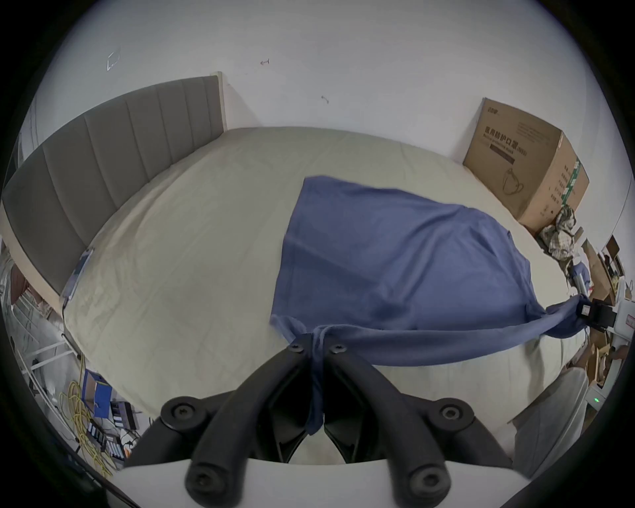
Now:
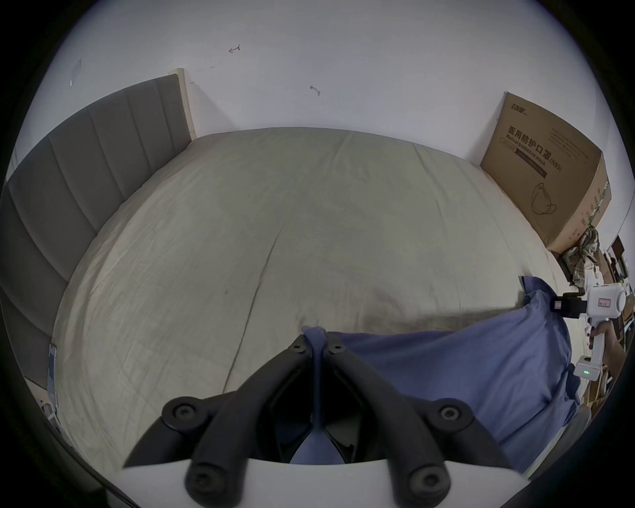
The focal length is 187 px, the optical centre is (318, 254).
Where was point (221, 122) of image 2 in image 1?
[249, 119]
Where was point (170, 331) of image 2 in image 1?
[228, 208]
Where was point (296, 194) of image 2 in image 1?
[309, 160]
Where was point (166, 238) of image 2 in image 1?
[223, 175]
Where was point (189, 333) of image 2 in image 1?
[242, 207]
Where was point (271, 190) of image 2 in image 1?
[293, 157]
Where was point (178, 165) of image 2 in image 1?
[218, 144]
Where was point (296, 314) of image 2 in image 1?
[307, 200]
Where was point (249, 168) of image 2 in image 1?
[277, 147]
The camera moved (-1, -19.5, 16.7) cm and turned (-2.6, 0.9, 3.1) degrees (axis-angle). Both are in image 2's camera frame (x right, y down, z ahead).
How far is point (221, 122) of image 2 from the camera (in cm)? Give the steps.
Match in image 1: (249, 119)
Lens distortion: too large to triangulate
Depth by eye ≈ 65.3 cm
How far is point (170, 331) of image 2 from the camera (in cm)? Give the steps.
Match in image 1: (228, 208)
Lens distortion: too large to triangulate
Depth by eye ≈ 17.1 cm
